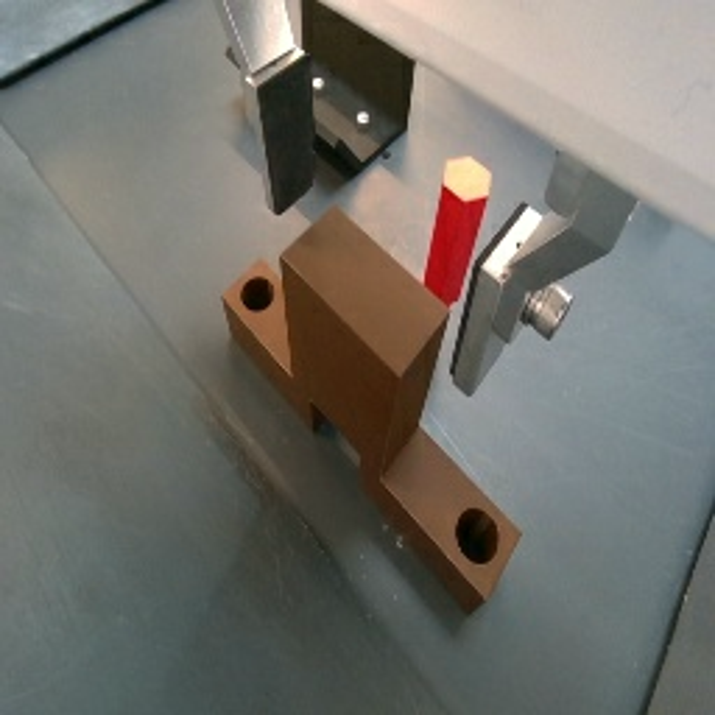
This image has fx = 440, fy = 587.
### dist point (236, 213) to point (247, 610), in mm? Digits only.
217

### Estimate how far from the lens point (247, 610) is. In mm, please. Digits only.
167

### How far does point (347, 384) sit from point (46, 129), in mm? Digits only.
330

